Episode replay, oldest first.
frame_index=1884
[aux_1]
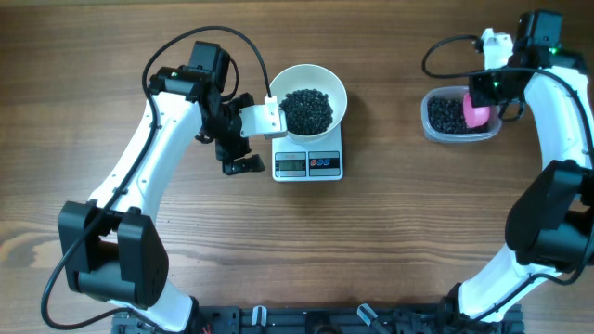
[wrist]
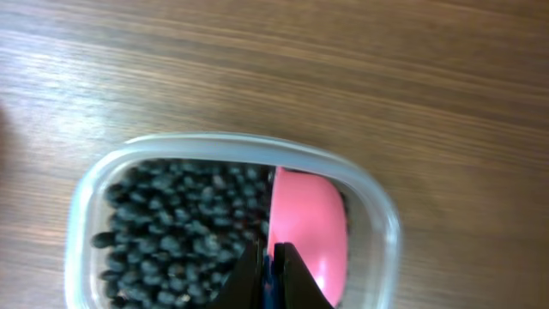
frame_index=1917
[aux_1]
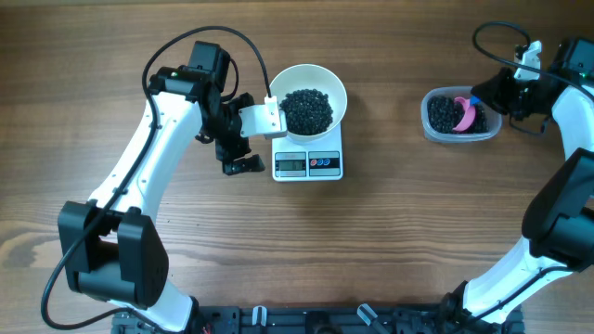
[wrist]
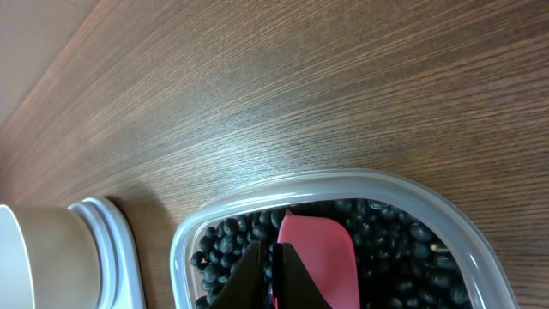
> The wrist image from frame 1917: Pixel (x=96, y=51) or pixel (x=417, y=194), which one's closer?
pixel (x=417, y=194)
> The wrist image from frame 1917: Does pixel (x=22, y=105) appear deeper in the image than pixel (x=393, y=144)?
Yes.
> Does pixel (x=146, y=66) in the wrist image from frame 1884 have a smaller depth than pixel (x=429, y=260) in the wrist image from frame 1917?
No.
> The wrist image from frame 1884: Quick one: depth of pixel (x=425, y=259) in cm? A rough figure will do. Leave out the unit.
21
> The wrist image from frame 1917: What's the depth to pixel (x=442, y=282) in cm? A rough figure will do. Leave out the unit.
12
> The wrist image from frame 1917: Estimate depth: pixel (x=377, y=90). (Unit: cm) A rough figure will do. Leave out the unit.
17
